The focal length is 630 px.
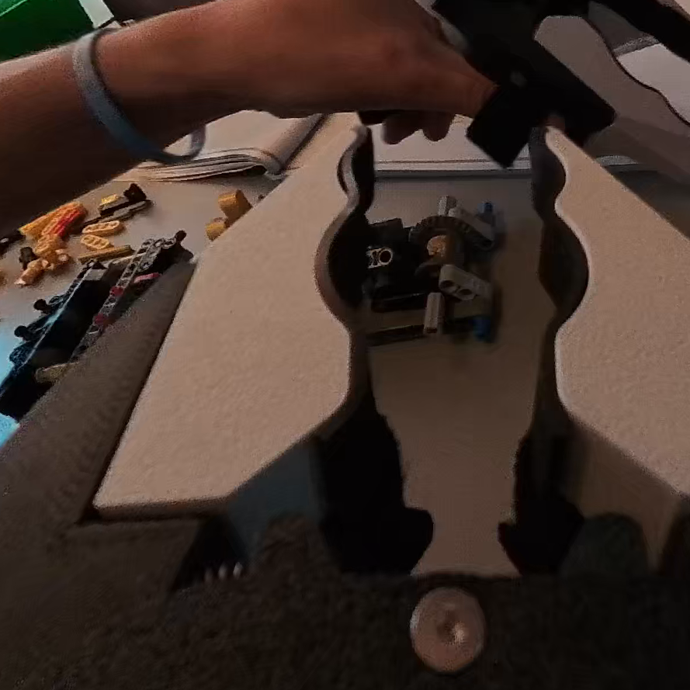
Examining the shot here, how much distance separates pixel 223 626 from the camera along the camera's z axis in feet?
0.193

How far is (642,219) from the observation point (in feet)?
0.304

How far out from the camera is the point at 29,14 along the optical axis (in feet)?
1.972

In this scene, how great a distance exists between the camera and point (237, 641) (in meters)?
0.058

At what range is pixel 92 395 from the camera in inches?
3.28

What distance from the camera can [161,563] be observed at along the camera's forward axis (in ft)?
0.223

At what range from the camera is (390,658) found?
0.055 metres

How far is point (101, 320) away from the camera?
0.314 meters

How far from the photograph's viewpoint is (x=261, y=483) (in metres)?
0.072
